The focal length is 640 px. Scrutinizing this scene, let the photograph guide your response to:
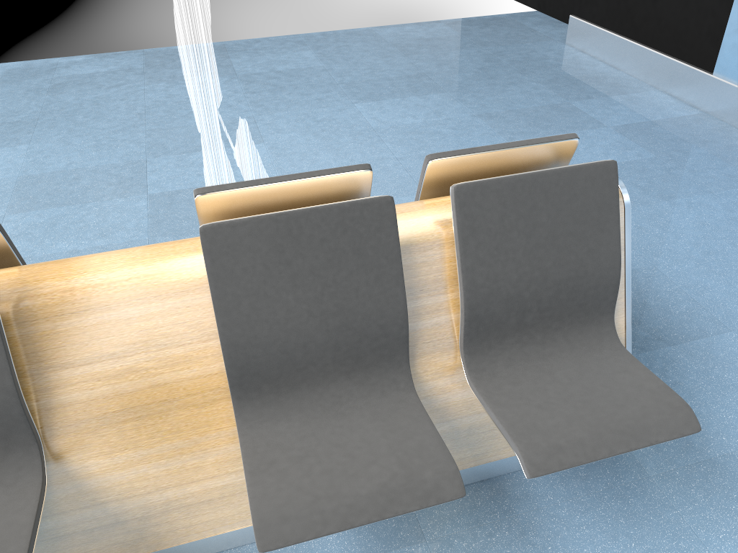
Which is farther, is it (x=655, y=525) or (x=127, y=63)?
(x=127, y=63)

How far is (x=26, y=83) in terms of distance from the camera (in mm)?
5227

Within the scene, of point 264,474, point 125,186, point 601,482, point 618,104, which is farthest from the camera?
point 618,104

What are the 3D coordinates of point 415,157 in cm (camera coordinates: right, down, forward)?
(28, -73, 391)

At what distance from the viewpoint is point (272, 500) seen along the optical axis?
4.79 ft

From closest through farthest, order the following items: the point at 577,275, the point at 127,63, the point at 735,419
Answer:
the point at 577,275 → the point at 735,419 → the point at 127,63

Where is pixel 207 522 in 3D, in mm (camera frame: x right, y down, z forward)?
(-447, 683, 1774)

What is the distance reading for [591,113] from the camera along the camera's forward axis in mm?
4440

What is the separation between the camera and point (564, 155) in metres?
1.96

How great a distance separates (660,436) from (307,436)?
0.89 meters

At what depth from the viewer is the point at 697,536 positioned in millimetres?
1810

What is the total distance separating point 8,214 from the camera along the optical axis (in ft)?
11.2

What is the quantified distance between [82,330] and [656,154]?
11.4ft

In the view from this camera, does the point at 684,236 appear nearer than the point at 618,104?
Yes

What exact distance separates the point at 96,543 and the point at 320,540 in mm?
602

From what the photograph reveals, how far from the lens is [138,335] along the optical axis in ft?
5.26

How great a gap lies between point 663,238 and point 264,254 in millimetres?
2275

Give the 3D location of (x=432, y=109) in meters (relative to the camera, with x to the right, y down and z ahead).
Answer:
(0.45, -1.19, 4.56)

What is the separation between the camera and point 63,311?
154 centimetres

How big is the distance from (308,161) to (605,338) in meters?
2.42

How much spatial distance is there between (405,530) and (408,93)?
3690 millimetres

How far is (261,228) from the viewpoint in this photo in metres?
1.56

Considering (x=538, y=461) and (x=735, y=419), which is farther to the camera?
(x=735, y=419)
